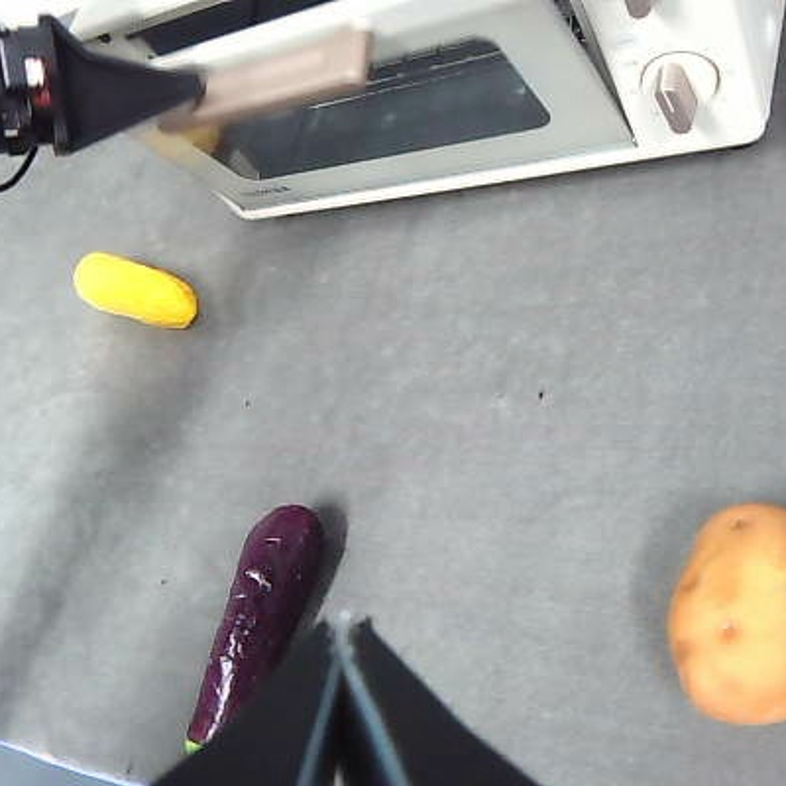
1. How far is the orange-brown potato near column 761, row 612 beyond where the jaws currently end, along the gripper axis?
I'd say 18.7 centimeters.
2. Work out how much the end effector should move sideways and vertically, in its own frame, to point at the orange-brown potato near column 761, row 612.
Move the gripper 16.1 centimeters to the right and 10.5 centimeters down.
